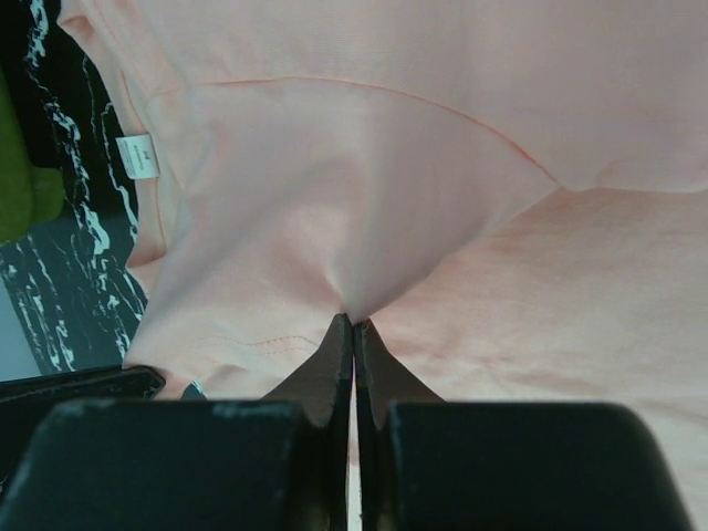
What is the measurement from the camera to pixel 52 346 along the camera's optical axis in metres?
0.475

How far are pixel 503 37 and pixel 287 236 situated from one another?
10.6 cm

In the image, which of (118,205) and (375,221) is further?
(118,205)

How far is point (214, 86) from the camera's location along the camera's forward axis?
0.203 meters

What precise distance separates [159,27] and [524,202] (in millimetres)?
192

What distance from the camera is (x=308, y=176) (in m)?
0.181

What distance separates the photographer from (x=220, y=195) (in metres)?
0.206

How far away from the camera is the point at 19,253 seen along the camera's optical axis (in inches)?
17.08

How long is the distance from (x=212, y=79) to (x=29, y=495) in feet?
0.679

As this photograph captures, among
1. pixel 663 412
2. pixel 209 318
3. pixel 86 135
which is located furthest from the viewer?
pixel 86 135

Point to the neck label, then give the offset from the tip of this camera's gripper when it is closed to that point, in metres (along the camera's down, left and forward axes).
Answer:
[139,158], offset (-0.086, 0.129, 0.109)

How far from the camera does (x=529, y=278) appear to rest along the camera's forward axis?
0.559 feet

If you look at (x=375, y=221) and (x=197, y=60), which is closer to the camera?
(x=375, y=221)

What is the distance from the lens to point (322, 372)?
0.314ft

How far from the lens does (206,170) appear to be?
0.213 metres

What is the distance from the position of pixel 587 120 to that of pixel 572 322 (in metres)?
0.075

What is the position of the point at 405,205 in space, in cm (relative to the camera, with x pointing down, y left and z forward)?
(-2.5, -1.8, 16.8)

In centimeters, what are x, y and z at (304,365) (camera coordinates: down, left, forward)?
(2.2, 1.2, 10.0)
